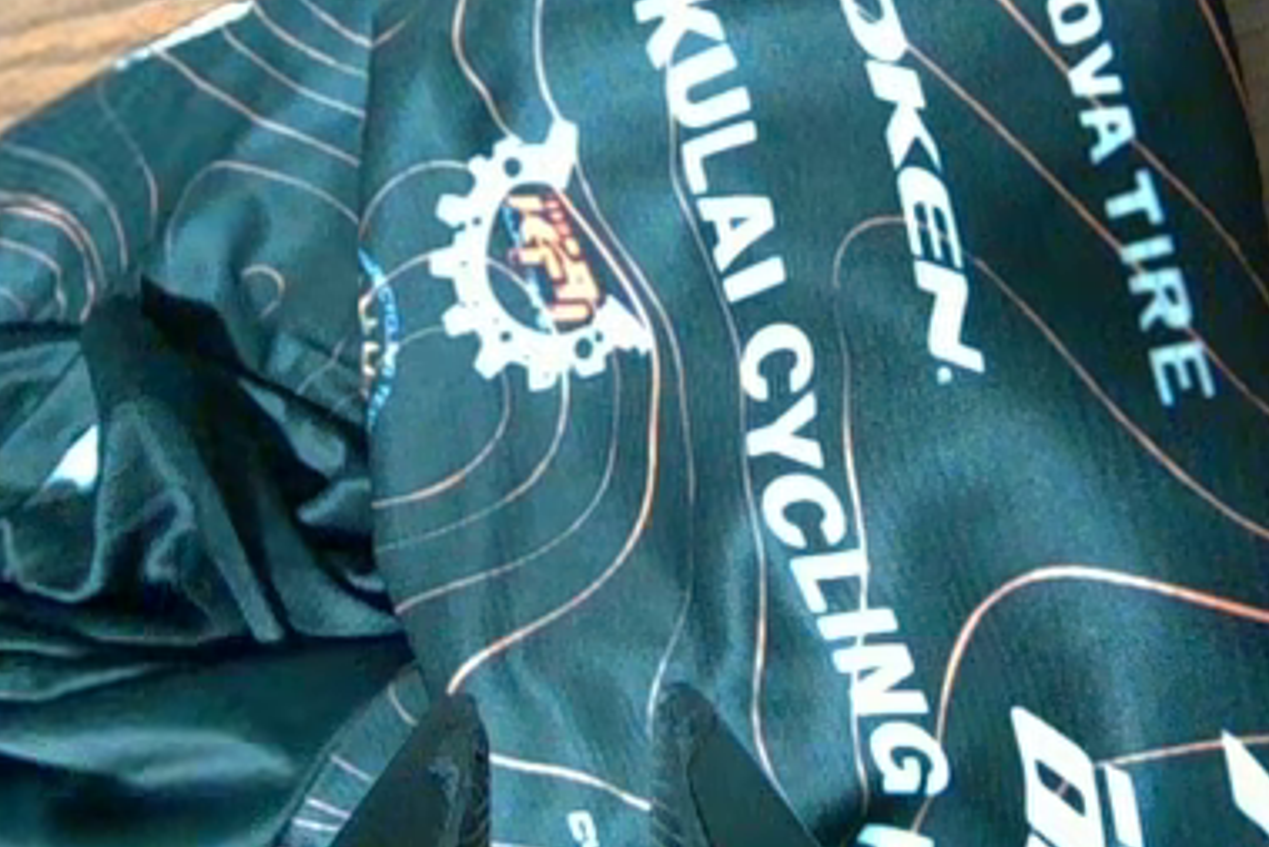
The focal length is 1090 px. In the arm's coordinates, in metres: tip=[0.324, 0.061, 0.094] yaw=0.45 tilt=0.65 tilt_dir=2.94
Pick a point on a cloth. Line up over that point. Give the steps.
Cloth: at (607, 319)
Going straight down, the gripper lands at: (833, 590)
Offset right in the image: about -0.043 m
Offset up in the image: about 0.040 m
Image right, in the arm's axes = (cos(yaw), sin(yaw)) = (cos(0.45), sin(0.45)) = (0.900, 0.435)
Image up, in the arm's axes = (-sin(yaw), cos(yaw)) = (-0.435, 0.900)
Move = offset right * image right + offset up * image up = -0.043 * (0.900, 0.435) + 0.040 * (-0.435, 0.900) = (-0.056, 0.017) m
Target = tip + move = (0.324, 0.061) + (-0.056, 0.017) = (0.268, 0.078) m
Distance to move = sqrt((-0.056)^2 + 0.017^2) = 0.059 m
Lined up before the move (within 0.02 m)? 0.059 >= 0.02, so no
